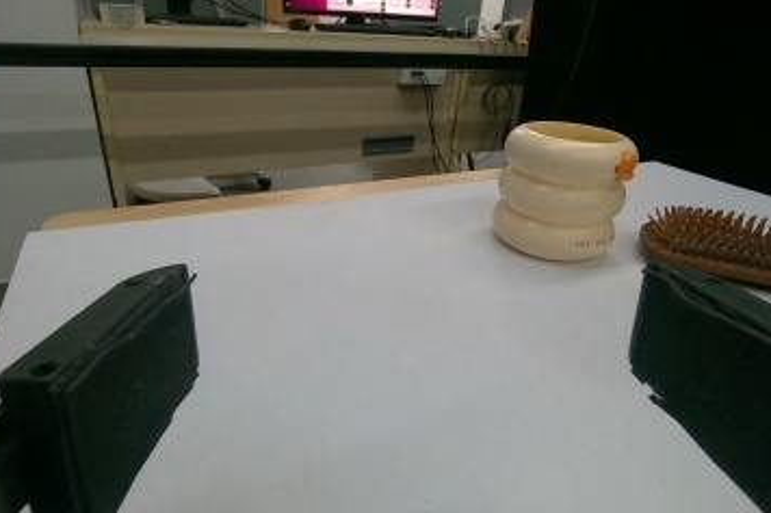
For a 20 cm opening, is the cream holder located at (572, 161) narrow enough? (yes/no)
yes
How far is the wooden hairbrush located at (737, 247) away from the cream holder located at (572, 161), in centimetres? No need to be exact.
15 cm
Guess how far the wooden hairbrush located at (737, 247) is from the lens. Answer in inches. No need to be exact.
14 in
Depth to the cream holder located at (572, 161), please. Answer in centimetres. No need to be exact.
35 cm
